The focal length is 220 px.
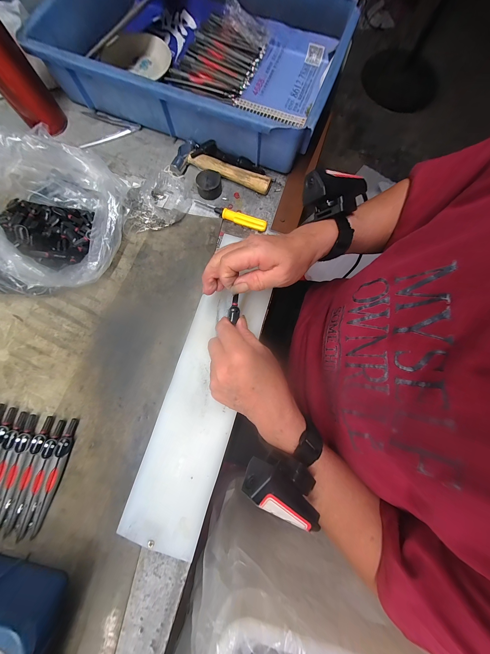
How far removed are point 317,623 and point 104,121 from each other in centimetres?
69.6

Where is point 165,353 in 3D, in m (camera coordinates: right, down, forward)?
(-0.109, 0.036, 0.304)

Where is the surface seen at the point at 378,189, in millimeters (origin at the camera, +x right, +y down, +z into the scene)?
(502, -516, 832)

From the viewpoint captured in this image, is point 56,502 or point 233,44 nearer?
point 56,502

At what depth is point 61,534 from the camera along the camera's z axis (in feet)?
0.850

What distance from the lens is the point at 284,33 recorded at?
1.323 ft

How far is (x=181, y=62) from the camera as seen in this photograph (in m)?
0.378

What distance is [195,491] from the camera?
0.859 feet

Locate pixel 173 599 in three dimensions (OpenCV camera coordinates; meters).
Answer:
(-0.081, 0.307, 0.250)

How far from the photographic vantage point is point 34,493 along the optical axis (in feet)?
0.855

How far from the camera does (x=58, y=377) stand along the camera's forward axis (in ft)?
0.971

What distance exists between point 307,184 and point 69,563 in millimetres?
506

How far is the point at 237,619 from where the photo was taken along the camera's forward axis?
6.90 inches

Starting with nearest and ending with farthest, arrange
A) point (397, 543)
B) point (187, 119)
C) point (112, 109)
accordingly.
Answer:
1. point (397, 543)
2. point (187, 119)
3. point (112, 109)

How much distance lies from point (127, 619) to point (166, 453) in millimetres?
172

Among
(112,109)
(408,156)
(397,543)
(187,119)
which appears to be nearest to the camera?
(397,543)

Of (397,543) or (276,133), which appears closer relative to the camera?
(397,543)

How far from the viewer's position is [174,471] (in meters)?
0.268

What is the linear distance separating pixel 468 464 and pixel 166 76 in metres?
0.624

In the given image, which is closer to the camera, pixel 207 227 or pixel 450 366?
pixel 450 366

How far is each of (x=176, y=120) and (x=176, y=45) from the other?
225 mm

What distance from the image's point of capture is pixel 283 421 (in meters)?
0.209

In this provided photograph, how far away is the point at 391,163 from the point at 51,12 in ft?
4.973
